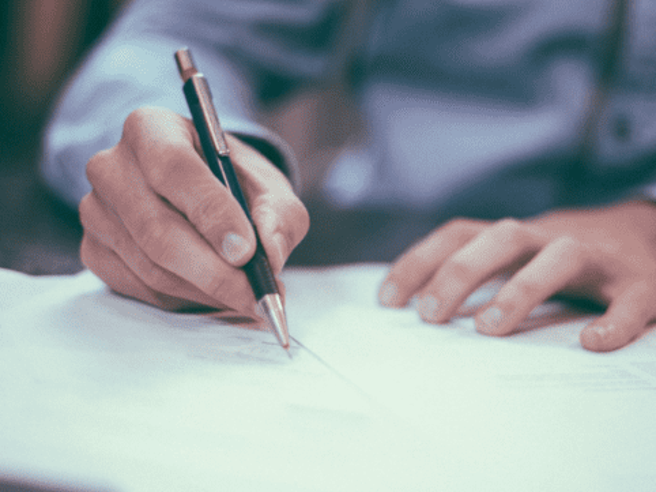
Input: The pen seen at (230, 181) length?
A: 130 millimetres
B: 235 millimetres
C: 768 millimetres
D: 425 millimetres
Output: A
Input: For this image, determine the depth of the pen seen at (230, 181).
A: 296 millimetres
B: 854 millimetres
C: 1452 millimetres
D: 502 millimetres
Output: A
